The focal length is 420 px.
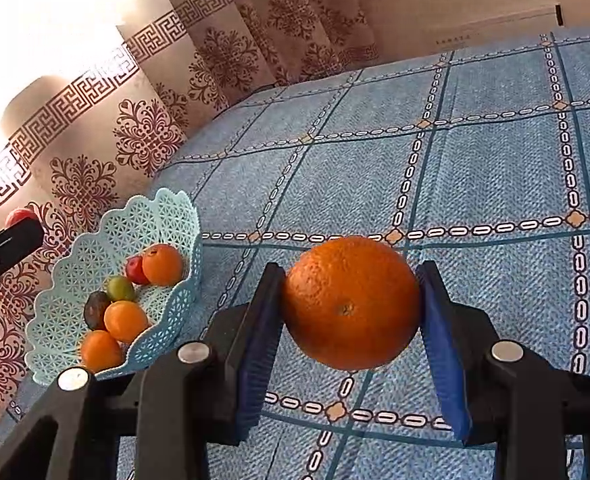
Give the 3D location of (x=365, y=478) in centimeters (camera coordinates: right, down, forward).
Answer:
(3.2, 12.8, 19.3)

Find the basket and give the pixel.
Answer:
(165, 215)

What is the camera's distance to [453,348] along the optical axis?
82mm

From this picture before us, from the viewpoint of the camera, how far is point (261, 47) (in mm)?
780

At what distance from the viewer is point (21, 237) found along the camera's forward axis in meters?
0.200

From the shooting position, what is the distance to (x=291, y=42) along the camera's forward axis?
2.885 ft

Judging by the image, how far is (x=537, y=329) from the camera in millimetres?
196

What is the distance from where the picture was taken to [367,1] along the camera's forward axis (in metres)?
1.116

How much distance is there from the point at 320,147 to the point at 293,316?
0.320 metres

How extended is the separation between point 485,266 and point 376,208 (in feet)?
0.350

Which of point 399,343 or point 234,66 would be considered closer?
point 399,343

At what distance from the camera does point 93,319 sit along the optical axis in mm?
360

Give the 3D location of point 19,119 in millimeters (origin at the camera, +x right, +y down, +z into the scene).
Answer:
(-404, -149, 487)

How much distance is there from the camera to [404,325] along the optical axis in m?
0.109

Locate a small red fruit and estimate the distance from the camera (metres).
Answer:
(137, 269), 0.381 metres

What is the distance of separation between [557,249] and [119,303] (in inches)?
13.13

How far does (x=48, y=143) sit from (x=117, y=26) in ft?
0.721

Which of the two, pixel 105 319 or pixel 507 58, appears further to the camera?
pixel 507 58

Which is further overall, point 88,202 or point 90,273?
point 88,202
